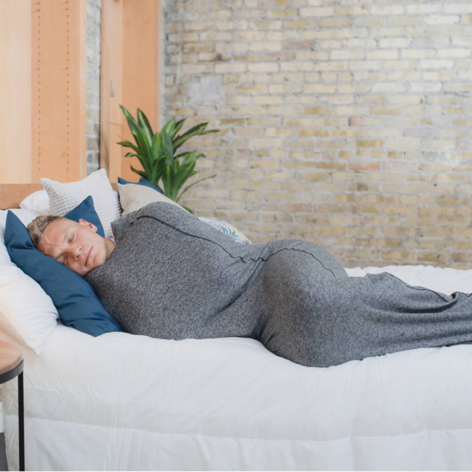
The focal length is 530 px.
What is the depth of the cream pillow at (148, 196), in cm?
251.8
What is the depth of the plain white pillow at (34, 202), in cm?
225.4
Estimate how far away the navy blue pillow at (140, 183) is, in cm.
297.5
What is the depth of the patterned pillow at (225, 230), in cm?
271.7
